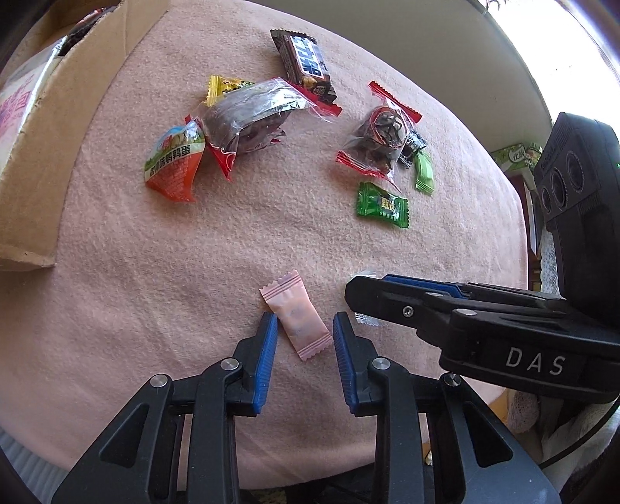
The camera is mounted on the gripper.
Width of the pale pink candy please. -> The pale pink candy: about 2.0 cm.
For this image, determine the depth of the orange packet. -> About 9.3 cm from the camera.
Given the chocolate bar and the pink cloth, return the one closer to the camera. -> The pink cloth sits closer.
